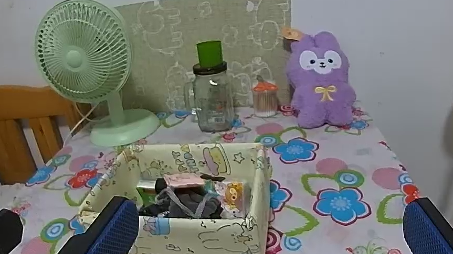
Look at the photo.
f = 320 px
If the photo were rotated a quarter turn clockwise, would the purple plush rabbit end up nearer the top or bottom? Bottom.
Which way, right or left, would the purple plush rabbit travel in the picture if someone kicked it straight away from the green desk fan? Right.
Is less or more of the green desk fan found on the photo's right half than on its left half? Less.
